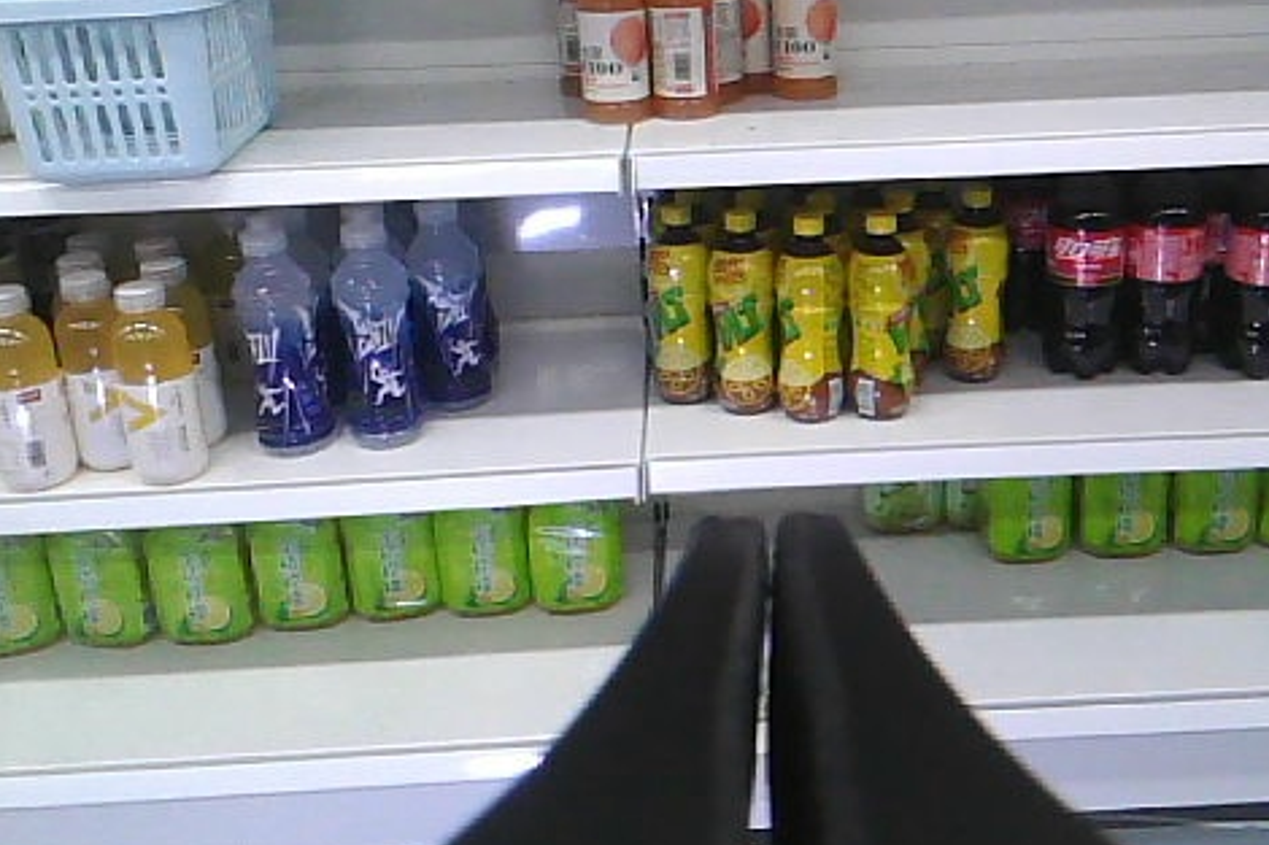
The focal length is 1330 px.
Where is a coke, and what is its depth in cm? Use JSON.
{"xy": [1086, 225], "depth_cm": 133.3}
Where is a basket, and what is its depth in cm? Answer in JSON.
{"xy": [133, 63], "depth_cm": 97.8}
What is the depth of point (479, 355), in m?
1.376
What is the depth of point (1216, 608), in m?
1.432
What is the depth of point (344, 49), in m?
1.430
